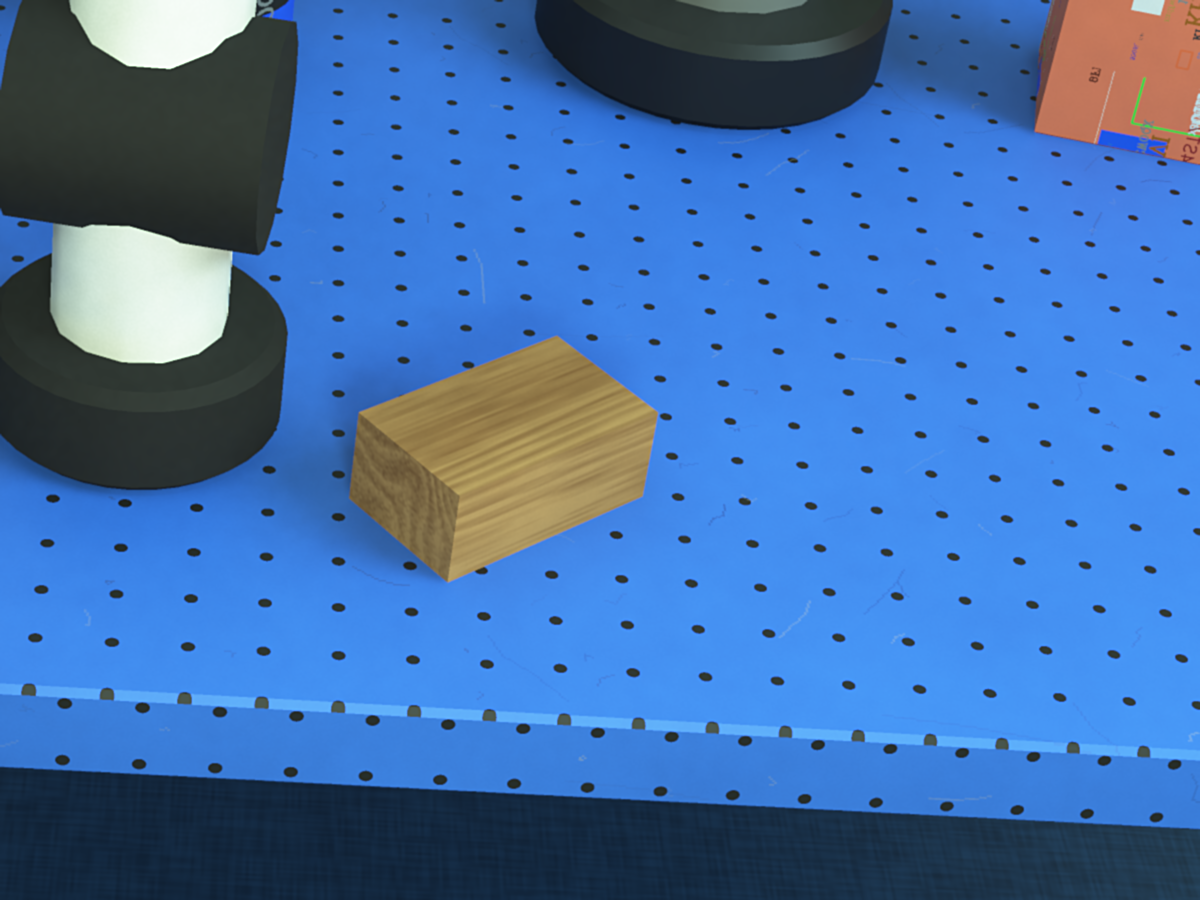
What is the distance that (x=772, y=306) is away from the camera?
38.10 inches

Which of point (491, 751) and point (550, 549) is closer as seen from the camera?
point (491, 751)

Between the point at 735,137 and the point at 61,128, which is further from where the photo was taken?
the point at 735,137

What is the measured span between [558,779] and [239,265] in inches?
9.13

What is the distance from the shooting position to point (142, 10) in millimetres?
777

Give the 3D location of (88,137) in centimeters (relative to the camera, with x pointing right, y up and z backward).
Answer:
(-13.7, 8.4, -78.3)

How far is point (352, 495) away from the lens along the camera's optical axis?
33.50 inches

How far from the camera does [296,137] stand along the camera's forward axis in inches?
39.84

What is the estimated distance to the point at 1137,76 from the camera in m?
1.07

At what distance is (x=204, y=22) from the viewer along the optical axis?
782mm

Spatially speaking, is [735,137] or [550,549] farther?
[735,137]

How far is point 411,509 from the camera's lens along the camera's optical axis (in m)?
0.83

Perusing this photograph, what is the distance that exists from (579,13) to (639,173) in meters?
0.07

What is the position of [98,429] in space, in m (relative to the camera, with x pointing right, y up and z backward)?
(-0.142, 0.006, -0.824)

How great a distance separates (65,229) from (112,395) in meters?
0.05

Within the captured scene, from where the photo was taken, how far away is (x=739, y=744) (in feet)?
2.62

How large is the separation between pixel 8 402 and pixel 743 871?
886 mm
